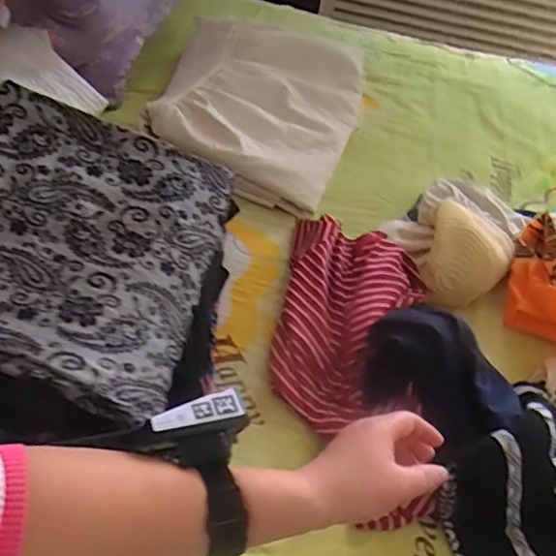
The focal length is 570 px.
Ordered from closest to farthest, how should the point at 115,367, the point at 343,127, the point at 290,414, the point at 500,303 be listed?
the point at 115,367
the point at 290,414
the point at 500,303
the point at 343,127

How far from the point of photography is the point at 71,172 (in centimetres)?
60.5

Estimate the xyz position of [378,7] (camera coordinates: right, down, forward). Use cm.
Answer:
(29.0, -78.2, 165.8)

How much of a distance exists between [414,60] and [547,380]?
70.1 centimetres

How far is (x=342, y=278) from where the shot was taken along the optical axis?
2.337 feet

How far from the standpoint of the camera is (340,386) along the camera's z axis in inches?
25.08

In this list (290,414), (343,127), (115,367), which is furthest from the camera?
(343,127)

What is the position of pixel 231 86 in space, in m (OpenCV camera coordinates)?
(-0.071, -0.296, 0.889)

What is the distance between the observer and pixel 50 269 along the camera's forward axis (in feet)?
1.824

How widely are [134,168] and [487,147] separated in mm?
618

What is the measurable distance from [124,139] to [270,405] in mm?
335

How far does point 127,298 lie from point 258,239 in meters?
0.269

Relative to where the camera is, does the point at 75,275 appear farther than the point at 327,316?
No

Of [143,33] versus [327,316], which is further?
[143,33]

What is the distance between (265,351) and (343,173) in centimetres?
34.5

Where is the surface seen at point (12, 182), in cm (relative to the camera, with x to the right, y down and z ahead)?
(-27.0, -9.7, 58.3)

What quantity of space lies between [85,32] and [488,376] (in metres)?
0.685

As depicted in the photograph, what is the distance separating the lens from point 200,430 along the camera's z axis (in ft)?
1.262

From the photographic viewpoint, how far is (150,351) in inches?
21.69

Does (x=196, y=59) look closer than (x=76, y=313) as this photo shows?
No

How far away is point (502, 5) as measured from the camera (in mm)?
1597

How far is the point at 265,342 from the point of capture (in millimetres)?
681

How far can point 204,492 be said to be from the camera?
1.205 ft
